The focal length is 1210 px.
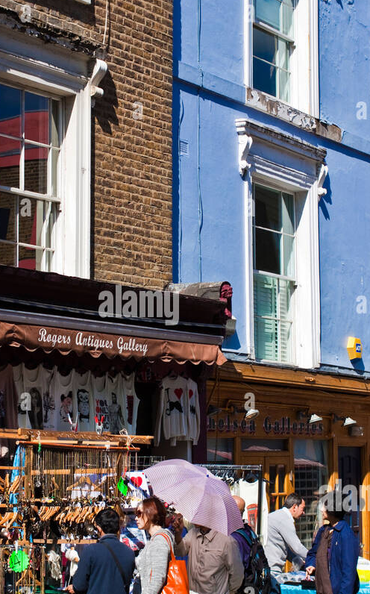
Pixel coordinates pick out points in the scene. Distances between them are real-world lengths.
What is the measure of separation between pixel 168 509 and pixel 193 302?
3.40 m

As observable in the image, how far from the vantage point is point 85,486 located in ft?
34.2

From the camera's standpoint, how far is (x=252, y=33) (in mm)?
16877

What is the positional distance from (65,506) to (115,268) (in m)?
3.86

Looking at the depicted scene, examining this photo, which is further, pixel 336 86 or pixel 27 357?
pixel 336 86

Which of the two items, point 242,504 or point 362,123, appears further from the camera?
point 362,123

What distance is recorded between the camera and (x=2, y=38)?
472 inches

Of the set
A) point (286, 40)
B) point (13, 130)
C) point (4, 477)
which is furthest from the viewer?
point (286, 40)

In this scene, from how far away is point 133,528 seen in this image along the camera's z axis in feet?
36.0

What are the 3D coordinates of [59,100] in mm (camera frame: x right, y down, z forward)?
(-1369, -2138, 13167)

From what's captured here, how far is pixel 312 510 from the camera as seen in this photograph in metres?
17.7

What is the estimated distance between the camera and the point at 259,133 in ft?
54.3

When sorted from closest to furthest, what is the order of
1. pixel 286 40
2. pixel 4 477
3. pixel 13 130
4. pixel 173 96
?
pixel 4 477, pixel 13 130, pixel 173 96, pixel 286 40

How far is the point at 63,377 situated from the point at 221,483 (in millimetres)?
2100

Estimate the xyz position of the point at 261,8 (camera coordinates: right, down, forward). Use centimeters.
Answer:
(108, -409, 1732)

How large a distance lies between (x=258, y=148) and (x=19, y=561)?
29.1 feet

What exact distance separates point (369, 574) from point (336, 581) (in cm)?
332

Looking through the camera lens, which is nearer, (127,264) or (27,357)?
(27,357)

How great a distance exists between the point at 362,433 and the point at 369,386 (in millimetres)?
769

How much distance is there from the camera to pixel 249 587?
1167cm

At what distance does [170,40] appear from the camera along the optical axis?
1482 cm

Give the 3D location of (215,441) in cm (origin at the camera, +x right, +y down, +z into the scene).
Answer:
(40, 185, 1545)

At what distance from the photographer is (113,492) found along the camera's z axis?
10.8 m
